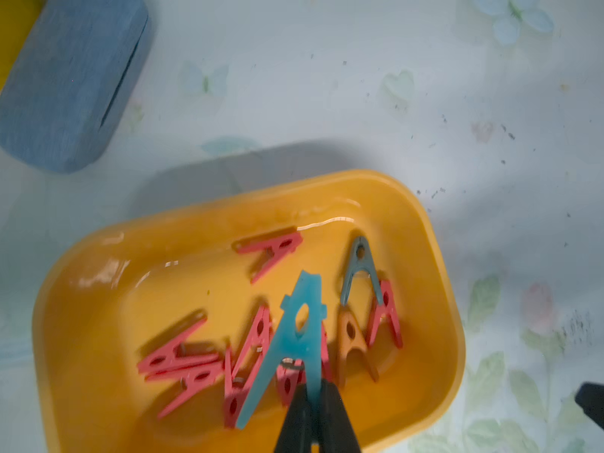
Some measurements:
Input: Pick the farther one: the spot at 560,198 or the spot at 54,25. Return JSON.
Output: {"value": "spot at 560,198"}
Input: need distance the spot at 560,198 to the spot at 552,282
In cm, please. Roughly is fine. Return JSON.
Output: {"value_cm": 9}
Input: I need to know: is the spot at 307,242 over 29 cm from the camera? Return JSON.
Output: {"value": false}
Input: Of the spot at 552,282 and the spot at 154,364, which lies nearer to the camera? Return JSON.
Output: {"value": "spot at 154,364"}
